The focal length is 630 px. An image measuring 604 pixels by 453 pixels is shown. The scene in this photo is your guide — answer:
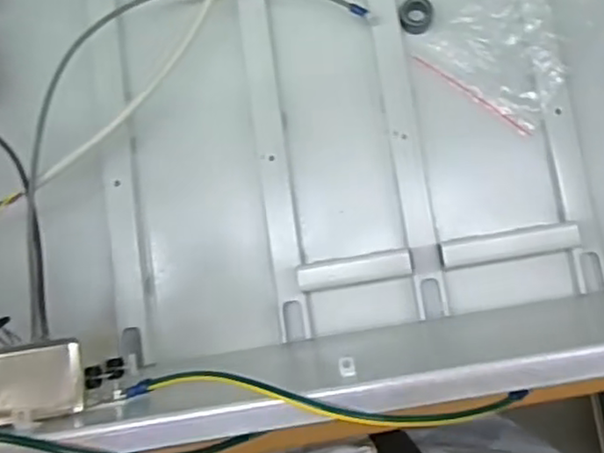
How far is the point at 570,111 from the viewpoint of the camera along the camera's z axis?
49.2cm

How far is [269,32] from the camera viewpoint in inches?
21.15

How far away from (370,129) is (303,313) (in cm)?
16.0

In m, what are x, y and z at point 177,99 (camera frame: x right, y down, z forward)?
(-0.102, -0.110, 0.548)

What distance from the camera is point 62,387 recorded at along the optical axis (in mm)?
369

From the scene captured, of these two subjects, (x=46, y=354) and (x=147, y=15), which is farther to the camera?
(x=147, y=15)

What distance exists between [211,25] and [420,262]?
0.27m

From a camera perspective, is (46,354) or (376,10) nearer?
(46,354)

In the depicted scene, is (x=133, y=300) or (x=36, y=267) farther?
(x=133, y=300)

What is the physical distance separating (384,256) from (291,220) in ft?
0.29

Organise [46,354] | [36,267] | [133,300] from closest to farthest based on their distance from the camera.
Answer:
[46,354] → [36,267] → [133,300]

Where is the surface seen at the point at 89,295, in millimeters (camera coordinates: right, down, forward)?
(-166, 52, 546)

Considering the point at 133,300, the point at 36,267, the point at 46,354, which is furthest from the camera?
the point at 133,300

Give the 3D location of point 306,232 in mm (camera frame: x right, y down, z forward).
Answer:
(7, 3, 530)

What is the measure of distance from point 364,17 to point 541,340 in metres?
0.30

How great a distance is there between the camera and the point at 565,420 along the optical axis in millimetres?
1094

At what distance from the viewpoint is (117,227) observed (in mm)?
548

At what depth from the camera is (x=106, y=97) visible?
548 millimetres

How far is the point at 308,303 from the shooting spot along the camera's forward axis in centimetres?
52.5

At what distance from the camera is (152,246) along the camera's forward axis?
54.7cm

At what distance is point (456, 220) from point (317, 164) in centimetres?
12.5

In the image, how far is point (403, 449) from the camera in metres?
0.49

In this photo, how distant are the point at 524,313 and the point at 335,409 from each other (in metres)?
0.26
